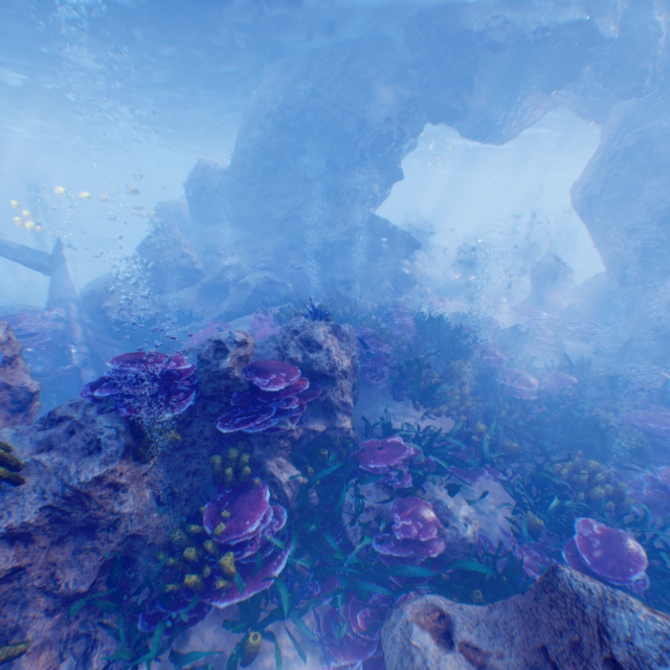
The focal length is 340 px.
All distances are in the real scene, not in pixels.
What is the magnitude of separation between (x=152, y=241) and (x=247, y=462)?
1464 centimetres

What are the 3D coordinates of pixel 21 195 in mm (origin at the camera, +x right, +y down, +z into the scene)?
(-33606, -14980, 35906)

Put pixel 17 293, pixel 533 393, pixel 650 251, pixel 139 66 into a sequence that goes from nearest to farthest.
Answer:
1. pixel 533 393
2. pixel 650 251
3. pixel 139 66
4. pixel 17 293

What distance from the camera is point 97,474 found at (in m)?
3.86

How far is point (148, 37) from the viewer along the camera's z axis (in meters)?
14.7

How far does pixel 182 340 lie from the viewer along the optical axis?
14797 mm

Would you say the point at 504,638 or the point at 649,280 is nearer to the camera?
the point at 504,638

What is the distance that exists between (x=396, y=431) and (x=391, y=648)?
3.90 meters

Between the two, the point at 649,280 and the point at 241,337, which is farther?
the point at 649,280

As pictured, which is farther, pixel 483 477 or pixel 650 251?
pixel 650 251

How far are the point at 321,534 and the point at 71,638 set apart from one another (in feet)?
10.6

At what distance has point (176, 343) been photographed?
47.8ft

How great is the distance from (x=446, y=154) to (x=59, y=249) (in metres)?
39.9

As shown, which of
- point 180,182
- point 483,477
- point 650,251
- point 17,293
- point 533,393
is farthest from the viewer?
point 180,182

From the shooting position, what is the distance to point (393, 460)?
5.89 metres

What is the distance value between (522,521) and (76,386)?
500 inches

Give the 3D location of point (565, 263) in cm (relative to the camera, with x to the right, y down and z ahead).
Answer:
(1382, -429, 2006)

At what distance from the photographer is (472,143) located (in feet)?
113

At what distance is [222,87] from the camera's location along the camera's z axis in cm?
2025

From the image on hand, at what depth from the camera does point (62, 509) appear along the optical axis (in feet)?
12.3

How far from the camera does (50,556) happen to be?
375cm

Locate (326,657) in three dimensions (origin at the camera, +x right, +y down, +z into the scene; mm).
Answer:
(-111, 4011, 4160)

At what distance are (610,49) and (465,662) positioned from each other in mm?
19148
